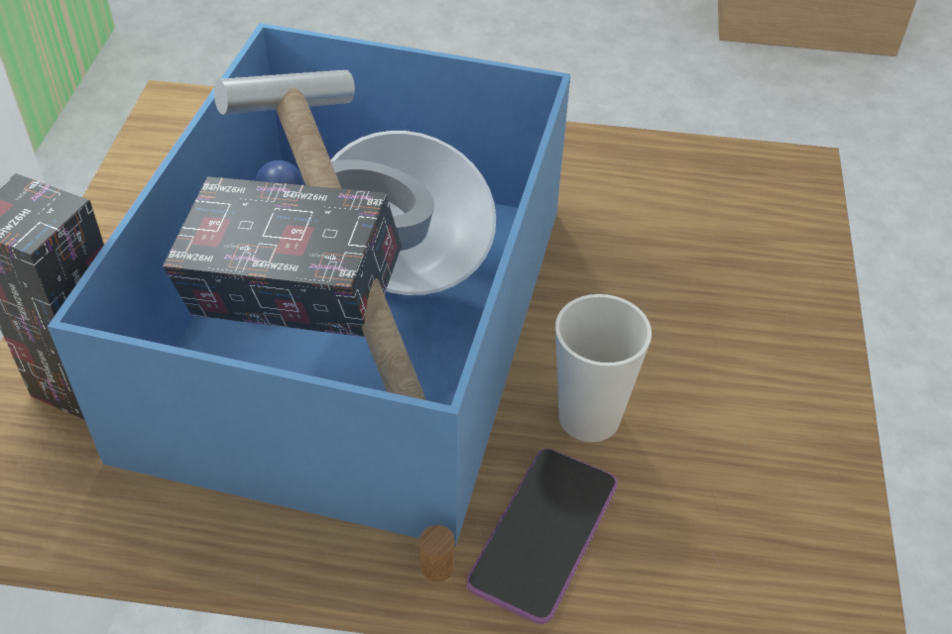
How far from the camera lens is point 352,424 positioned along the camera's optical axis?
0.771 m

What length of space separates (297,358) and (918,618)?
4.430 ft

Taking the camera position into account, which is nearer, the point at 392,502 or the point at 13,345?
the point at 392,502

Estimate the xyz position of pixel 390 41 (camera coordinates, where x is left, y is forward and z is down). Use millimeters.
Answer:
(233, 2979, -749)

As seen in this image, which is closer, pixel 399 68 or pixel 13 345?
pixel 13 345

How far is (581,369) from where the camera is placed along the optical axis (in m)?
0.849

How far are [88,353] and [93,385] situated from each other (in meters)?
0.040

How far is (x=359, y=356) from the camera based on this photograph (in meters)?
0.983

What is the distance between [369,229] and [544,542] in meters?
0.277

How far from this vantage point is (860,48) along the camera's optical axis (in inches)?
116.84

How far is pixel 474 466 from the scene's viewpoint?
87.2cm

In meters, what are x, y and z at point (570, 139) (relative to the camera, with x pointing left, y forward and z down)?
(-0.104, 1.202, -0.195)

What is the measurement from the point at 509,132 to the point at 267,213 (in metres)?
0.307

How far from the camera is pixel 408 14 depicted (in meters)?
3.069

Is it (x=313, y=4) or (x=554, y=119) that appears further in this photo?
(x=313, y=4)

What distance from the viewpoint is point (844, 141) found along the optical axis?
2726 millimetres

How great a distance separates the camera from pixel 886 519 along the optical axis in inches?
34.73
